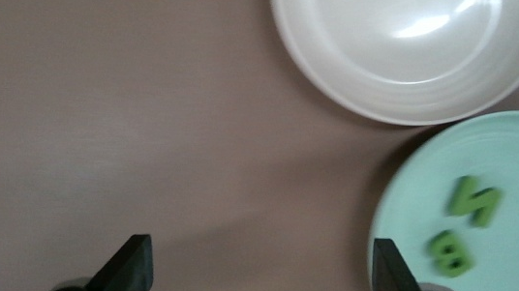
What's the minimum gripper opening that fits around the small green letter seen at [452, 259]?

That'd be about 0.025 m.

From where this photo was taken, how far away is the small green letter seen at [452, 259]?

Maybe 0.272 m.

